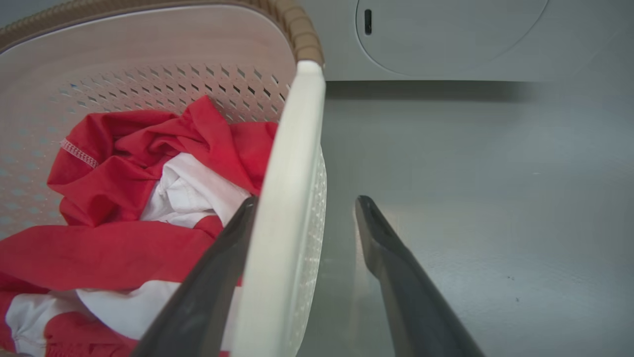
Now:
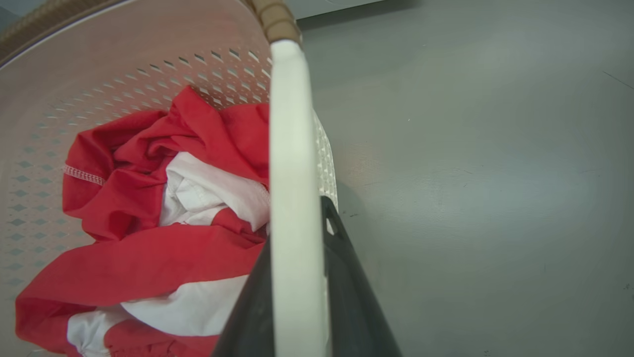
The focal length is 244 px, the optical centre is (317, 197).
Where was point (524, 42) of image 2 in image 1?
out of view
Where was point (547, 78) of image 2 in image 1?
out of view
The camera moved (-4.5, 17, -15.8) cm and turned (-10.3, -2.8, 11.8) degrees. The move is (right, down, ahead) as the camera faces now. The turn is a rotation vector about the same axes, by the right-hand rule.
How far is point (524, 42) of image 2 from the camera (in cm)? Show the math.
In image 1: out of view, so can't triangulate
Depth by eye: about 25.3 cm
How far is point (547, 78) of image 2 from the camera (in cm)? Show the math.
In image 1: out of view, so can't triangulate
Depth by eye: about 22.4 cm
